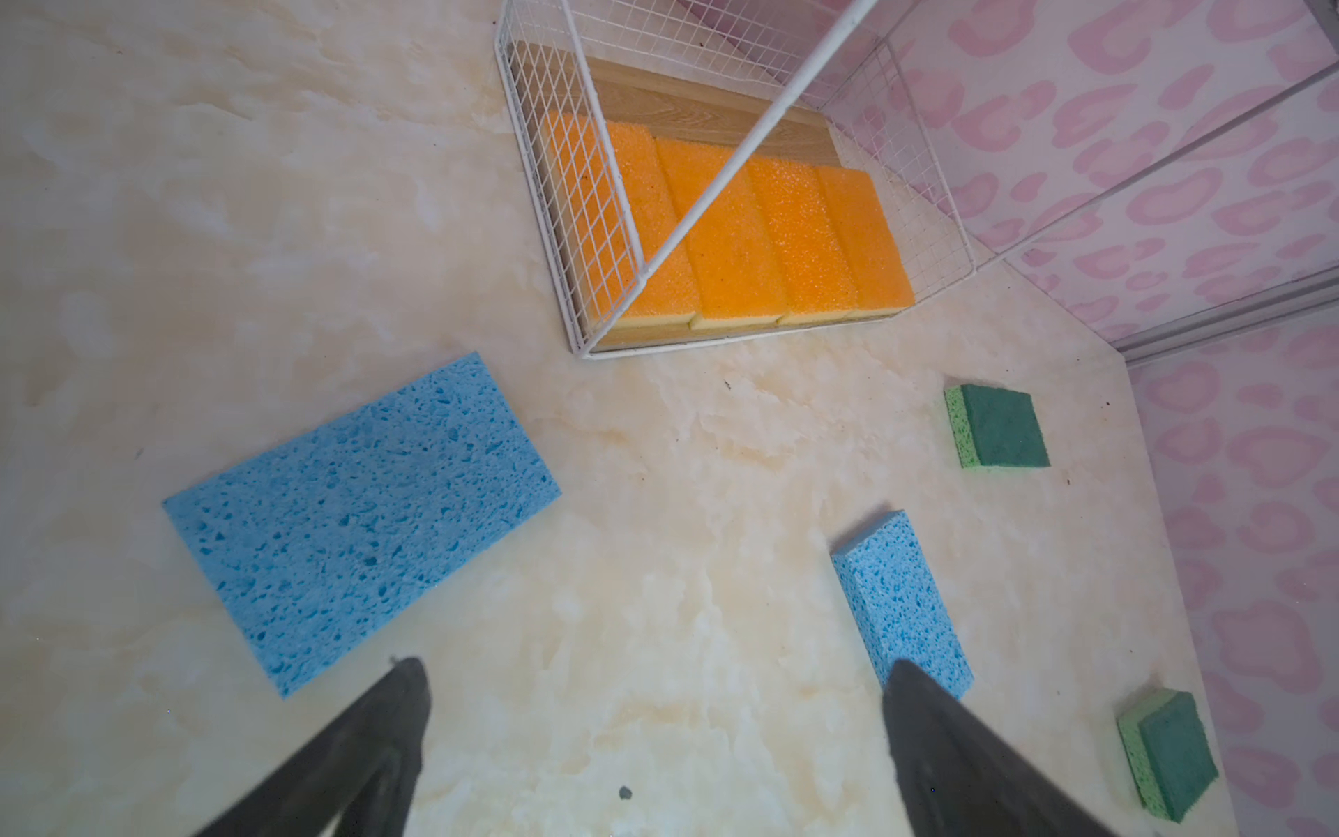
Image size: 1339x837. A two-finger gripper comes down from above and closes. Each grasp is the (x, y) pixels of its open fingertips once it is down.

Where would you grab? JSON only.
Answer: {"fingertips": [[856, 518], [888, 662]]}

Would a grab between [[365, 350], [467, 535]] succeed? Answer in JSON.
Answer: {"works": false, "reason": "finger_hits_object"}

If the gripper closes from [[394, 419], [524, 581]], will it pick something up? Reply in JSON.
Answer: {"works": false, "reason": "finger_hits_object"}

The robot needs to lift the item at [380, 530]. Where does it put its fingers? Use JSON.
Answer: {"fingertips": [[335, 407], [453, 594]]}

